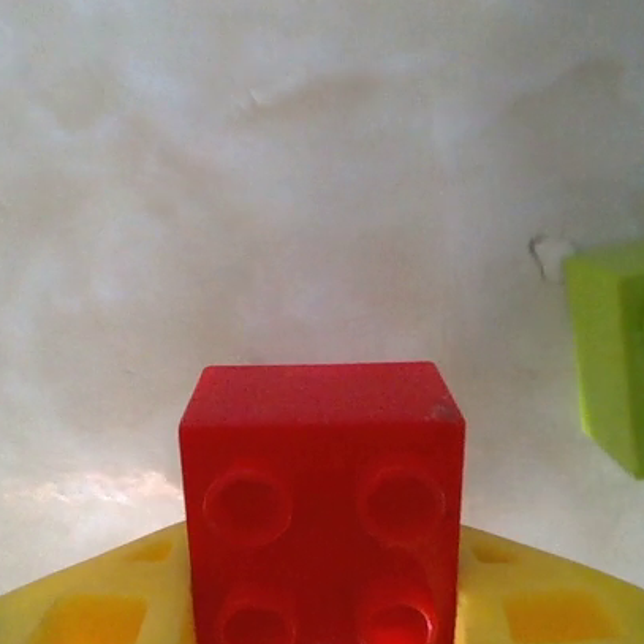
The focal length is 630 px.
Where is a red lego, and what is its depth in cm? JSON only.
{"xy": [323, 470], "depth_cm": 7.0}
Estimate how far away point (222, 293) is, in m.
0.104
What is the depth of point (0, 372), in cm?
10.7
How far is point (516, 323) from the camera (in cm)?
10.4
